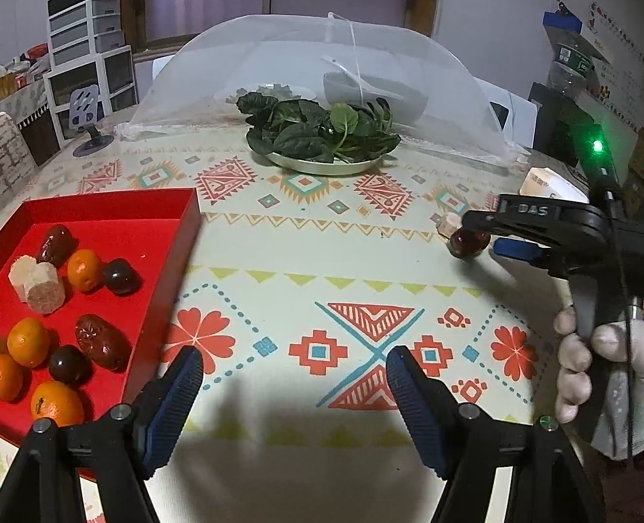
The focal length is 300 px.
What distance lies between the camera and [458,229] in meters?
0.266

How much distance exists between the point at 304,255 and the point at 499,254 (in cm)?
19.6

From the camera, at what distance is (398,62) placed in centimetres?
43.9

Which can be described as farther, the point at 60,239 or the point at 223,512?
the point at 60,239

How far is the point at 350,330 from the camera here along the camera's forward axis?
0.203m

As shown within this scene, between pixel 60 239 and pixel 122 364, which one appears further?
pixel 60 239

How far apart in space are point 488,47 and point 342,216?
1.544m

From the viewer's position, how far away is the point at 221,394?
0.158 metres

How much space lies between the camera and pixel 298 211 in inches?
11.45

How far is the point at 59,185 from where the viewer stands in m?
0.295

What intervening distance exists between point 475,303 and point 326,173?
21.5 centimetres

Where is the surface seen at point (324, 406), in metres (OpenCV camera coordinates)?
(0.003, 0.085, 0.163)

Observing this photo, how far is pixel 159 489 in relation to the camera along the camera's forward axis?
109 mm

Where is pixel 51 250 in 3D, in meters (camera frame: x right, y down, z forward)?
(-0.238, -0.012, 0.186)

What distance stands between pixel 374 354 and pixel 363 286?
59 mm

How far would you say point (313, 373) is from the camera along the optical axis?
0.177m

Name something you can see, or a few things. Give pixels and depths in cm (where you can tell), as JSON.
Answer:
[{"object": "white mesh food cover", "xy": [418, 72]}, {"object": "red tray", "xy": [168, 251], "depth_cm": 18.4}]

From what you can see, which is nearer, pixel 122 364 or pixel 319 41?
pixel 122 364
